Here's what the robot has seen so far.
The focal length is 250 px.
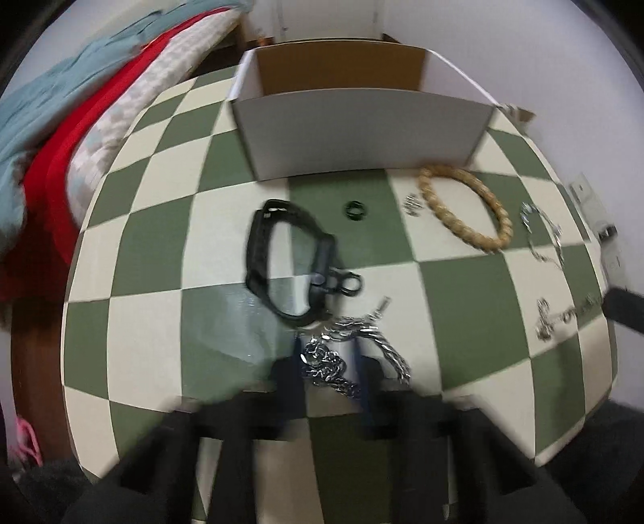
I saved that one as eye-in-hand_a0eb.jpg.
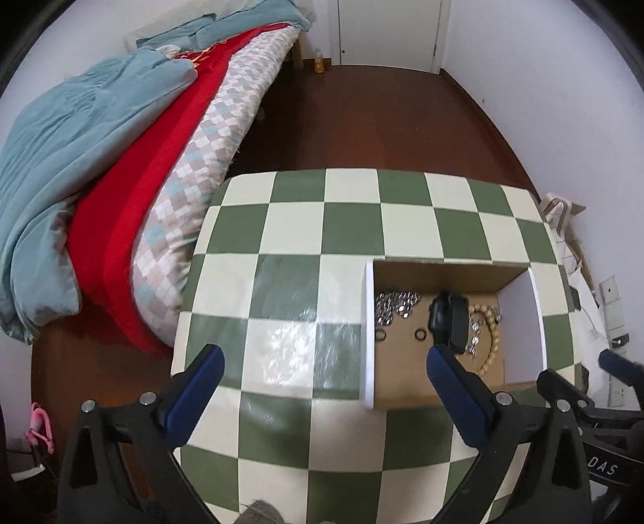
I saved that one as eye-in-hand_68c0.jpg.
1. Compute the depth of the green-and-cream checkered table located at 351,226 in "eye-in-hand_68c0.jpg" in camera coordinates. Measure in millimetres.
300
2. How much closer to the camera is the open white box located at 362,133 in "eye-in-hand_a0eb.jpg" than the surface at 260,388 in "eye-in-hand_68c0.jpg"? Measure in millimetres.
87
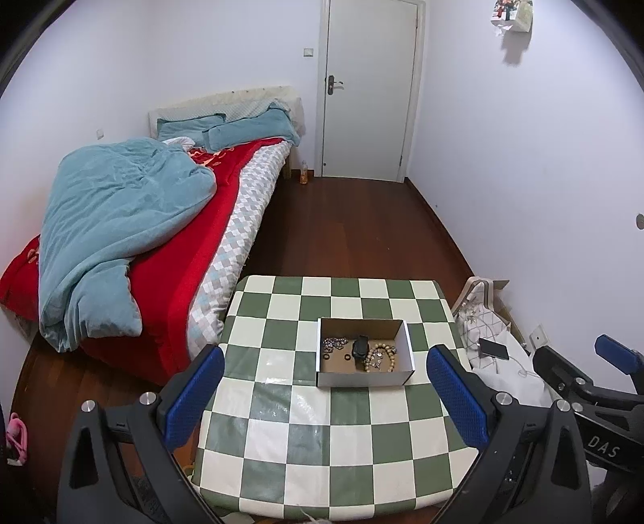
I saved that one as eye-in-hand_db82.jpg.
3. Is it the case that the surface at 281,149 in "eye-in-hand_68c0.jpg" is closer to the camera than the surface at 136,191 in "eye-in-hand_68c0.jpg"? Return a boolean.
False
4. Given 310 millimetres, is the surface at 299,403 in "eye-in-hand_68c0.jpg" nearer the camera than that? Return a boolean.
True
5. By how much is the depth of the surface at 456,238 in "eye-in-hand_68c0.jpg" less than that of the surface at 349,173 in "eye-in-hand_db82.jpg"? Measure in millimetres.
2044
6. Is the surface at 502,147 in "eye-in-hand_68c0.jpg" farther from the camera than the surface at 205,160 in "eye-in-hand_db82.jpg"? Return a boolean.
False
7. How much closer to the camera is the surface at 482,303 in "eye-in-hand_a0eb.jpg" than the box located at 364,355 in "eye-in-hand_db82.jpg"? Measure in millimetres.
309
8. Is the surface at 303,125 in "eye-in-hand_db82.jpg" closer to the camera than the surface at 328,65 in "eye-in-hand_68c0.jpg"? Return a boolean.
False
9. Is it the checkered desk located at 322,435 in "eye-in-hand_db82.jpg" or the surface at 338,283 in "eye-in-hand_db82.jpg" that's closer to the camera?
checkered desk located at 322,435 in "eye-in-hand_db82.jpg"
